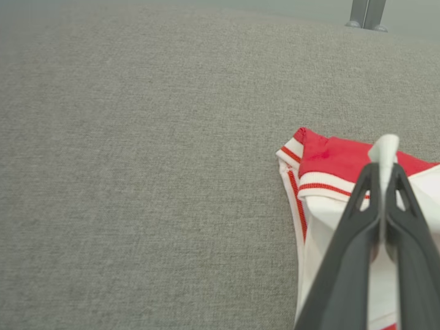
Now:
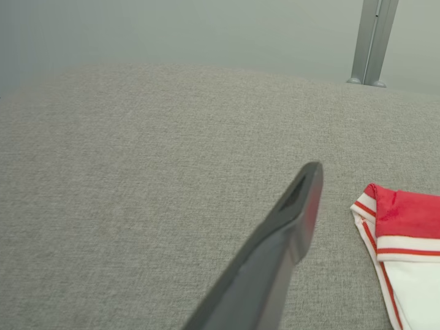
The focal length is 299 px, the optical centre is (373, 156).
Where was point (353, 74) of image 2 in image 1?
[352, 17]
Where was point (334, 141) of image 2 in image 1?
[339, 94]
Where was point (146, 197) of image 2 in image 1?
[135, 157]
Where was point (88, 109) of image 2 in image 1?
[62, 57]
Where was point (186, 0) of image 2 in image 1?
out of view
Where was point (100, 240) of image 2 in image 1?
[89, 205]
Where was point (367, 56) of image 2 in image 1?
out of view
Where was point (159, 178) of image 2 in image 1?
[147, 135]
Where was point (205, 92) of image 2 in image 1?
[192, 37]
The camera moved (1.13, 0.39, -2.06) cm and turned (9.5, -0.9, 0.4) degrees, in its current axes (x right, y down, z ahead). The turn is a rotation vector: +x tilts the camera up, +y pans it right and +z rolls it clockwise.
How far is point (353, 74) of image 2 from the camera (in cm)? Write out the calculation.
Same point in image 1: (352, 17)
Lens distortion: small
Without the rotation = (352, 17) rotated by (-9.5, 0.9, -0.4) degrees = (357, 74)
Parallax in x = 357 - 353 = 4 px, too small to triangulate
Depth: about 74.7 cm
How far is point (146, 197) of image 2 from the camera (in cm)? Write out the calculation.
Same point in image 1: (135, 157)
Lens distortion: too large to triangulate
Depth: about 21.5 cm
